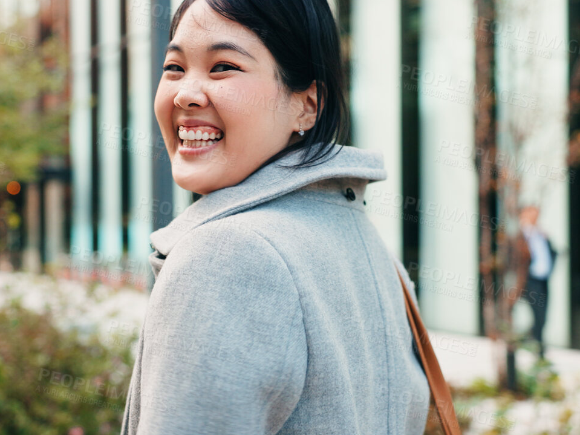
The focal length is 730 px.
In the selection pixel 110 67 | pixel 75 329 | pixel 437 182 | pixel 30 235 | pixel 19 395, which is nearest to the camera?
pixel 19 395

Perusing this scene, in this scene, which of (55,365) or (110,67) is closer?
(55,365)

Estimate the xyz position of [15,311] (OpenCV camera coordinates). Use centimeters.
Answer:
(-232, 80, 596)

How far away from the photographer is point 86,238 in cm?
2005

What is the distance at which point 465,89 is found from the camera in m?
10.0

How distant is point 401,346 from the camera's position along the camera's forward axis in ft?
4.31

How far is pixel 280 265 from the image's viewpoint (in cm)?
101

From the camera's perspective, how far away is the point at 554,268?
9138 mm

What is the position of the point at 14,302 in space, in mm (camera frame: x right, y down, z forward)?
(-2353, 723, 6019)

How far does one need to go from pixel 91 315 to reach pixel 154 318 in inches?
200

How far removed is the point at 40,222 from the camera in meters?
22.4

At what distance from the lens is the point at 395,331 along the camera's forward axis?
51.2 inches

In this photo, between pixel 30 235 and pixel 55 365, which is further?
pixel 30 235

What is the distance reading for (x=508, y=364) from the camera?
6839mm

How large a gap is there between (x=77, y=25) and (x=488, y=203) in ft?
48.6

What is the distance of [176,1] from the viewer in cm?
1252

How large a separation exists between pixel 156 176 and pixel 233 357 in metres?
2.79

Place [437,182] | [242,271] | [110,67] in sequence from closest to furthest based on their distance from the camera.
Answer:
1. [242,271]
2. [437,182]
3. [110,67]

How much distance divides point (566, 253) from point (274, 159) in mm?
8659

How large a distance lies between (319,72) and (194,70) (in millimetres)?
210

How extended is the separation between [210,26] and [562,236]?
28.8ft

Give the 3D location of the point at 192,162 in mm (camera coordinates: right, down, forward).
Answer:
(-163, -91, 1199)

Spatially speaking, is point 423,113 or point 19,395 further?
point 423,113
